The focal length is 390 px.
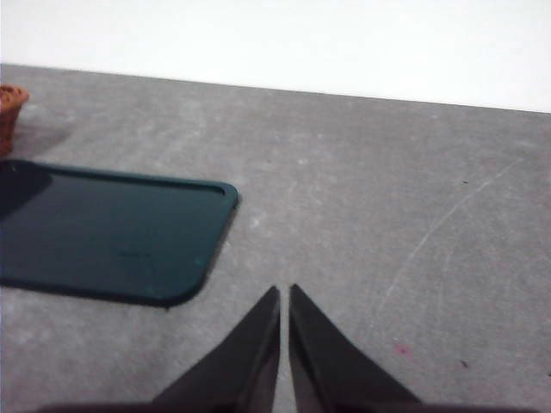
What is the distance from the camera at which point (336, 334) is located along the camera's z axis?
0.295 feet

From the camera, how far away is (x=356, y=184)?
0.42 m

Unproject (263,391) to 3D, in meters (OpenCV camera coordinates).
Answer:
(-0.004, 0.042, 0.088)

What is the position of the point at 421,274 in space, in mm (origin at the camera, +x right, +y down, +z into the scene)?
(110, 55, 308)

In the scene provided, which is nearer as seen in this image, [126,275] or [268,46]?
[126,275]

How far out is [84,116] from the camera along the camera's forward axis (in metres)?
0.55

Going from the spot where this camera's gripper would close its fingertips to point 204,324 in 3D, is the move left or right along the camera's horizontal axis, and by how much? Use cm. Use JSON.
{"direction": "left", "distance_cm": 5.3}

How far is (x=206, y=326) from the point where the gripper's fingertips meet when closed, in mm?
152

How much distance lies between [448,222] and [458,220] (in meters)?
0.01

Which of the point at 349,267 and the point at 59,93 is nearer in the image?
the point at 349,267

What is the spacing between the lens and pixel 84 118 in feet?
1.79

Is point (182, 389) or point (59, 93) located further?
point (59, 93)

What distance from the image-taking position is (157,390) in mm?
219

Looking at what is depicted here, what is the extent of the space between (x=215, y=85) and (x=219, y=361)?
0.68m

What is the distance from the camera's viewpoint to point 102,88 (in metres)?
0.66

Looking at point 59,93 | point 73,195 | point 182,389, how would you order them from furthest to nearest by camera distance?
point 59,93 → point 73,195 → point 182,389

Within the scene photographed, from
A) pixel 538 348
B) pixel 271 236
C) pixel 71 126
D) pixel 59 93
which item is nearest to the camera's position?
pixel 538 348

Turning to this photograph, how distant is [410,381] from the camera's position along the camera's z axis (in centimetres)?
23.0

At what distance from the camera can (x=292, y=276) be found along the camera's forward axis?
0.30 m

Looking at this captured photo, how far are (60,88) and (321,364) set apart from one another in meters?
0.72

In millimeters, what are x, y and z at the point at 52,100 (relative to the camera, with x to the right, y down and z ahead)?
(-352, -161, 598)

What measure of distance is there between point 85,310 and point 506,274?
31.7 centimetres

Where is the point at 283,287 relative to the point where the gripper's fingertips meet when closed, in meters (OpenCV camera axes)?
(0.000, 0.032, 0.166)

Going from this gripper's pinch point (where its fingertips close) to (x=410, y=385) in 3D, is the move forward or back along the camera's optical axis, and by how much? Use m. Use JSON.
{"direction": "forward", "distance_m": 0.105}

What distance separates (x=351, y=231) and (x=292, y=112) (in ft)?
1.01

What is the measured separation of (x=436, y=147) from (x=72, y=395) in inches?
18.84

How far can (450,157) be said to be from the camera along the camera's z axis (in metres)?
0.49
